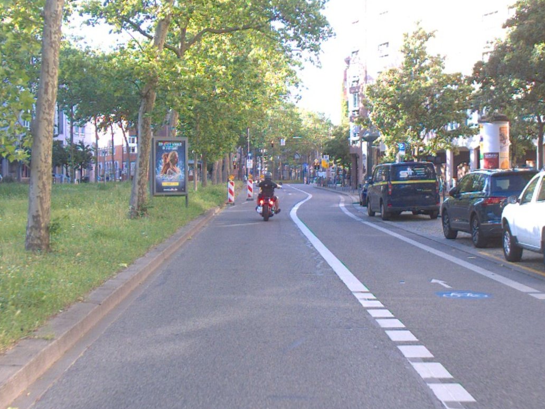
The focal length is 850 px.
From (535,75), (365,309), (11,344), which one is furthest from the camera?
(535,75)

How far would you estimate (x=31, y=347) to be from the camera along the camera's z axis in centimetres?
679

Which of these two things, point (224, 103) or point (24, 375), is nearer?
point (24, 375)

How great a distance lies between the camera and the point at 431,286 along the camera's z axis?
11884 millimetres

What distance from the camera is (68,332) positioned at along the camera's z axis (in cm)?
748

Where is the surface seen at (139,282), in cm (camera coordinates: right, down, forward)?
(-182, 103, 1178)

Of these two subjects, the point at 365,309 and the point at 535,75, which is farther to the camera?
the point at 535,75

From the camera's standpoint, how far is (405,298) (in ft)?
34.9

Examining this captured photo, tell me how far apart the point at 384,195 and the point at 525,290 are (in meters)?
18.7

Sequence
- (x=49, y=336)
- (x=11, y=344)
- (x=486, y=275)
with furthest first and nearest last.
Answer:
(x=486, y=275) > (x=49, y=336) > (x=11, y=344)

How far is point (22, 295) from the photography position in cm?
807

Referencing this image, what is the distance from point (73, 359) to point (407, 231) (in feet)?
56.4

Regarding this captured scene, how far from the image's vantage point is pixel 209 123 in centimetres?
4485

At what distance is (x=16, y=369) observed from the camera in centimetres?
603

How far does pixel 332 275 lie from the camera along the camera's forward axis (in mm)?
13051

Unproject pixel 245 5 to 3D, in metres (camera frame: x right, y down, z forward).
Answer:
(-0.97, -6.90, 30.80)

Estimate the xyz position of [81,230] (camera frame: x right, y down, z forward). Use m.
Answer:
(-3.85, 0.50, 17.19)

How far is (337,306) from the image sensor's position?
391 inches

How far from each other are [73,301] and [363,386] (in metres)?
3.90

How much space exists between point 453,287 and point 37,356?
676cm

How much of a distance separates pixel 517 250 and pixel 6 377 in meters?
11.5

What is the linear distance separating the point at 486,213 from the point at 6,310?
12.6m

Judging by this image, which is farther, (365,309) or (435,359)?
(365,309)
